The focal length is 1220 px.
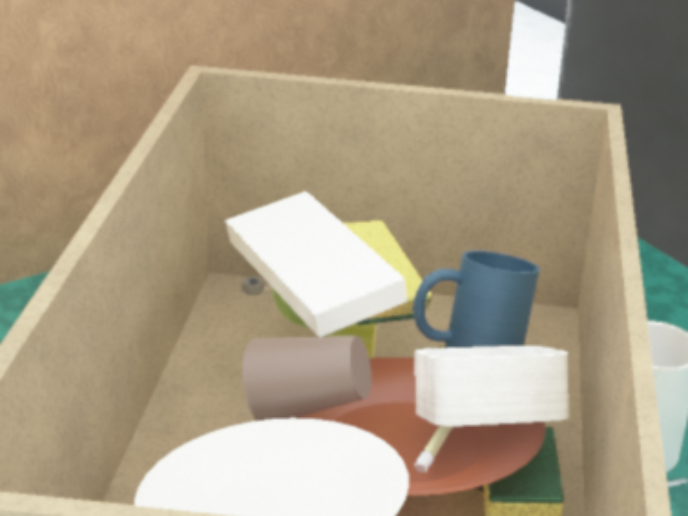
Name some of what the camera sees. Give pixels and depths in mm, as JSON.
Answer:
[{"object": "mug", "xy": [482, 301], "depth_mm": 991}, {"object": "plate", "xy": [283, 474], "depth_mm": 859}, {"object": "cup", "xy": [303, 374], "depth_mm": 892}, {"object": "box", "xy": [316, 263], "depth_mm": 962}]

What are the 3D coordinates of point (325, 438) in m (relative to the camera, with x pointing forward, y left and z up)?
(0.875, 0.013, -0.129)

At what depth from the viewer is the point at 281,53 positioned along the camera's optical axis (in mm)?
1291

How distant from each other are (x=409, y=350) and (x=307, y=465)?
0.977ft

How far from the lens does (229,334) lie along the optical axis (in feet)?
3.805

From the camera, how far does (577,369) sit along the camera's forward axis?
112.2 cm

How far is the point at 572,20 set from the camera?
1517 millimetres

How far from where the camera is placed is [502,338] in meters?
0.997

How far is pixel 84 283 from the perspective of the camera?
869 mm

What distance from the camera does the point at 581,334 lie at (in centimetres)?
114.3

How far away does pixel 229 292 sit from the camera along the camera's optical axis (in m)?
1.223

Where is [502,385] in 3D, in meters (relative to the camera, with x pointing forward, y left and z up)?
(0.870, -0.114, -0.092)
